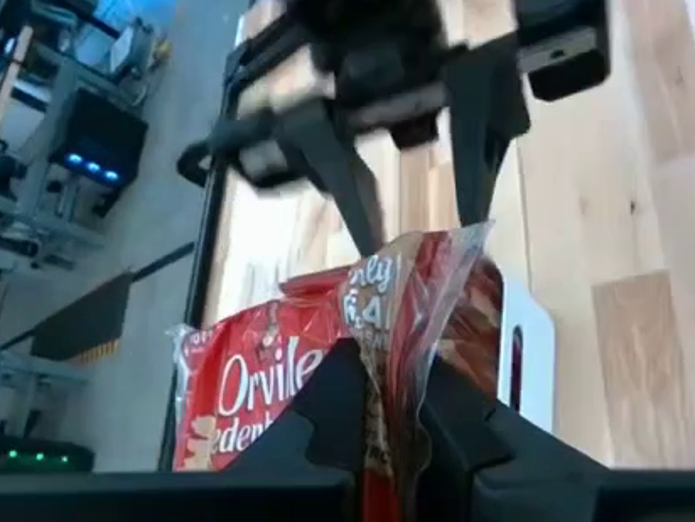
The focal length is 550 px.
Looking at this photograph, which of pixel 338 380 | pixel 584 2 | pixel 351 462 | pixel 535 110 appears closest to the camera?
pixel 351 462

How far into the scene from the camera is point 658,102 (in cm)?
40.5

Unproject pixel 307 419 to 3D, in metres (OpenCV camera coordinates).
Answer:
(-0.005, 0.021, 0.071)

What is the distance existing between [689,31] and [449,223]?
223mm

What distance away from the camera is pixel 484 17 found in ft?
1.793

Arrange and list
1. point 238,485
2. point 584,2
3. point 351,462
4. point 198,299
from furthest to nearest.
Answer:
1. point 198,299
2. point 584,2
3. point 351,462
4. point 238,485

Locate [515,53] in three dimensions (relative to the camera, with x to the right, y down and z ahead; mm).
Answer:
(74, -92, 246)

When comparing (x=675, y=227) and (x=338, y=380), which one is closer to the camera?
(x=338, y=380)

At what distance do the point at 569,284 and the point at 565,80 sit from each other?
183 mm

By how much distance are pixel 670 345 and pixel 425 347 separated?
1.053ft

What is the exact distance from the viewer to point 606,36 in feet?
0.804

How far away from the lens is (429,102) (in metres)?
0.269

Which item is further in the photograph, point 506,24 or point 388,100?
point 506,24

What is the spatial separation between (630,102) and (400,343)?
16.05 inches

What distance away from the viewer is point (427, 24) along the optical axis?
9.74 inches

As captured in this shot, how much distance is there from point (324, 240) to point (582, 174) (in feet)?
0.878

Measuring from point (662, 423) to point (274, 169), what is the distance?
0.277 m

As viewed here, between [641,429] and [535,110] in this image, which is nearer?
[641,429]

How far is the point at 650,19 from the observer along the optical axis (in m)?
0.429

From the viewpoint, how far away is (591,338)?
38.1 centimetres

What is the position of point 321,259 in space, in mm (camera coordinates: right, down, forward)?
(-29, -2, 586)

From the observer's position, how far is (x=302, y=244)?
0.615m

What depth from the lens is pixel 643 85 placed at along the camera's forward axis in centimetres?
41.7
